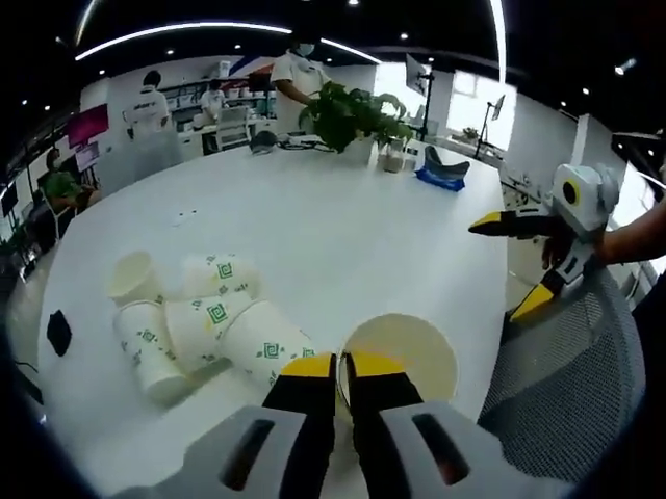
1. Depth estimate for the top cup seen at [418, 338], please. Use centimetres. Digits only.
12.1
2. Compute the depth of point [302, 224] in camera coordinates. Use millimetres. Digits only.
403
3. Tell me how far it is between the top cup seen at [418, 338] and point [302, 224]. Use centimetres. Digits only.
32.1
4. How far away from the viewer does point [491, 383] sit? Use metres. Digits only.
0.171
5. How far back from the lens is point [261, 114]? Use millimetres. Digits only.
3377
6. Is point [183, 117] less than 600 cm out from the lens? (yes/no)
yes
